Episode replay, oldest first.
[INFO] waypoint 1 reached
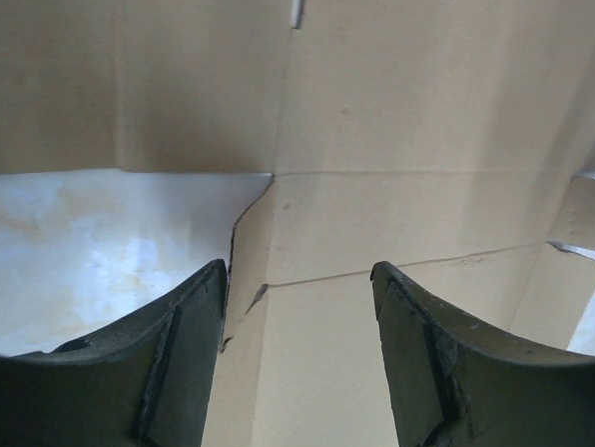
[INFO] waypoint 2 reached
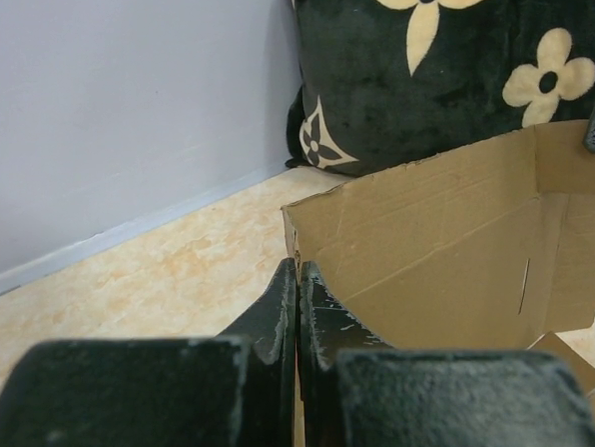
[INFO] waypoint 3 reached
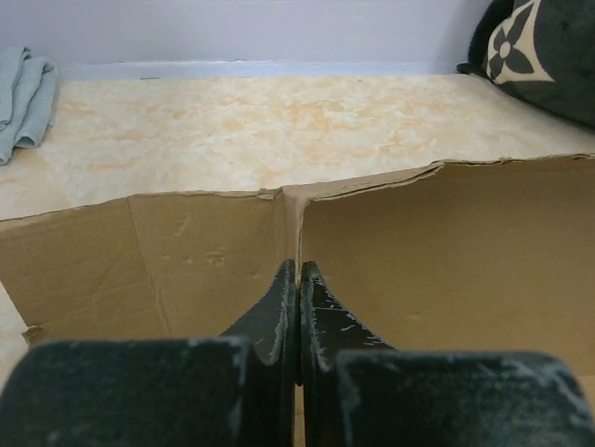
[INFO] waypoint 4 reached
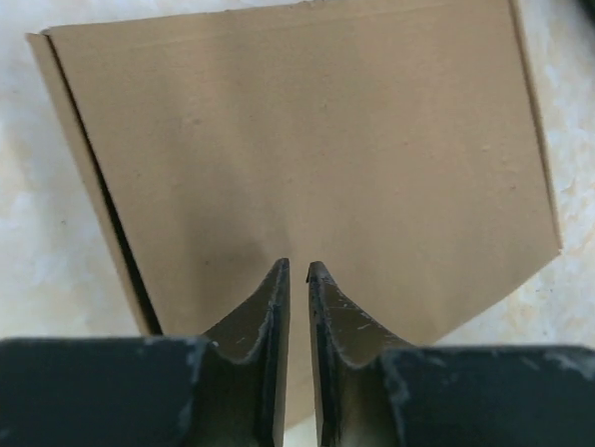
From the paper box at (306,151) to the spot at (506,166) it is 6 inches.
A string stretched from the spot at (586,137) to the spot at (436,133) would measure 10 inches.
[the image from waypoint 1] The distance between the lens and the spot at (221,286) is 6 inches.
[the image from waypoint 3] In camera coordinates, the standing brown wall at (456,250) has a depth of 9 inches.
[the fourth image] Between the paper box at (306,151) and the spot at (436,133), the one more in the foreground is the paper box at (306,151).
